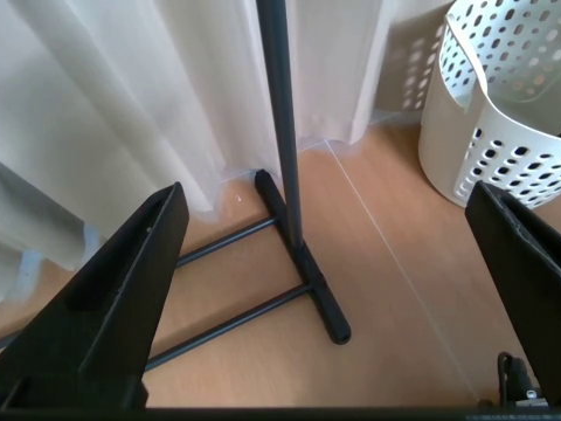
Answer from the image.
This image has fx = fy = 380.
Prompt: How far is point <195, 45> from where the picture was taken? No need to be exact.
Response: 581mm

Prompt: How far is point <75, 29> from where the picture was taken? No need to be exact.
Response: 433mm

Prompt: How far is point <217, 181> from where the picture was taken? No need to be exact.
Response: 873mm

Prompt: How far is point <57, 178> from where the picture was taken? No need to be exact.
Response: 625mm

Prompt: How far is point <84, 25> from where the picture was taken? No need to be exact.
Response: 424mm

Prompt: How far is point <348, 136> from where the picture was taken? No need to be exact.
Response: 869mm

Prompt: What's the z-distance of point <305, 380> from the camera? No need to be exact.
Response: 715mm

